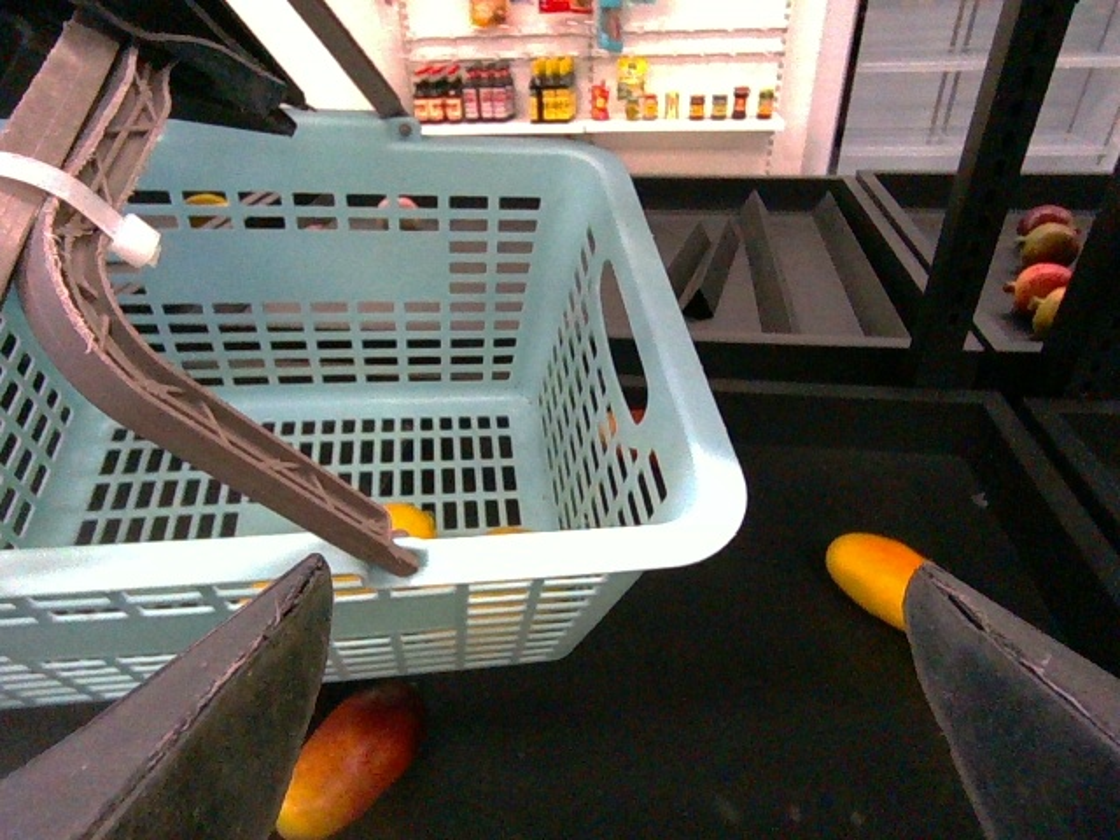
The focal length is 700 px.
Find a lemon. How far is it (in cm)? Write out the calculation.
Location: (872, 567)
Endpoints: (858, 602), (890, 539)
Size in the image = √((890 − 858)² + (602 − 539)²) = 71 px
Real size ≈ 6.2 cm
Depth = focal length × real size / size in the image = 700 × 6.2 / 71 = 61.1 cm
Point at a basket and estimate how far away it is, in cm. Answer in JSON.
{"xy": [422, 345], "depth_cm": 50.2}
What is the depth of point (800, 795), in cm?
47.3
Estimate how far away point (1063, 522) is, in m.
0.586
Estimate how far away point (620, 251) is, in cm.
36.3
